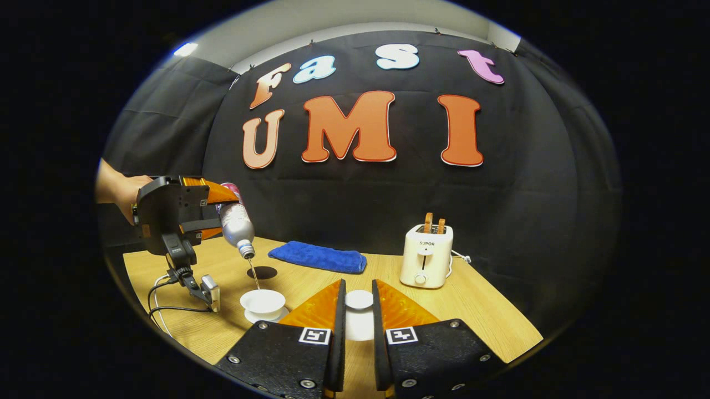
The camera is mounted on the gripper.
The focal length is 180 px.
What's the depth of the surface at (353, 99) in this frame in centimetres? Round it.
approx. 60 centimetres

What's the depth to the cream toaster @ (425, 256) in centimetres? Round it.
approx. 40 centimetres

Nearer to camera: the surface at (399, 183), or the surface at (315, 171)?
the surface at (399, 183)

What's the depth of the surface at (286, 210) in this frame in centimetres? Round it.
approx. 77 centimetres

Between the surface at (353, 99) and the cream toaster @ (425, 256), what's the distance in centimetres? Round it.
approx. 69 centimetres

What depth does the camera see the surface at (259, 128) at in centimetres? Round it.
approx. 77 centimetres

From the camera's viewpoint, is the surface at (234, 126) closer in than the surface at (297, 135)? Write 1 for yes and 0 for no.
0

